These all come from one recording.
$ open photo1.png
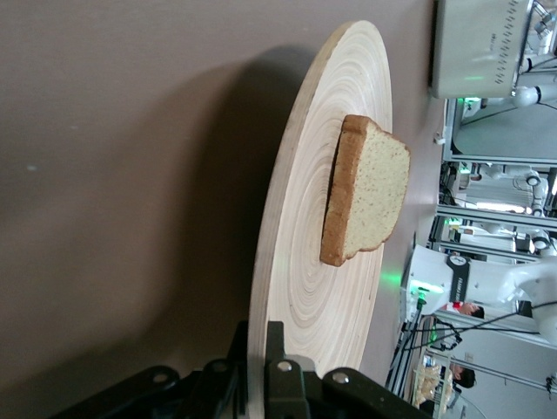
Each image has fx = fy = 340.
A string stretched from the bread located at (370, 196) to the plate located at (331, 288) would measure 0.086 m.
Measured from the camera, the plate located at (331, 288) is 0.295 m away.
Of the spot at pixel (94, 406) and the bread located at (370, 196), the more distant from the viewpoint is the bread located at (370, 196).
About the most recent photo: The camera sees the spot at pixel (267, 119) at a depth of 0.210 m.
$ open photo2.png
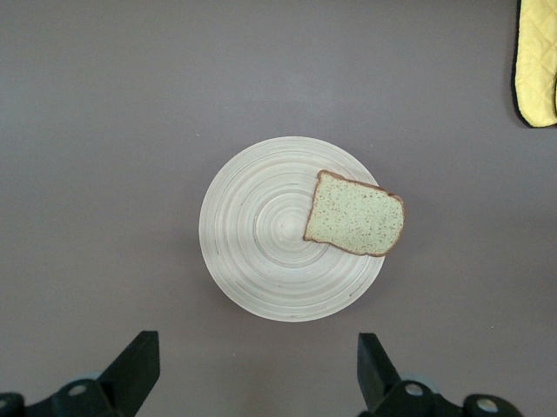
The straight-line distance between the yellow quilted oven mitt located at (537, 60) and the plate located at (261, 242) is 0.506 m.
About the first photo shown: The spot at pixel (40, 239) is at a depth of 0.107 m.
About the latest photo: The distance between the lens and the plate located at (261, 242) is 0.563 m.
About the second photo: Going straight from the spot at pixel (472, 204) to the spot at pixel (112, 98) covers 0.613 m.
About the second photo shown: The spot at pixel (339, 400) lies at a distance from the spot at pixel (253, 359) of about 0.174 m.
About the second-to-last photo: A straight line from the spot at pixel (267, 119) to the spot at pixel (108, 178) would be 0.112 m long.
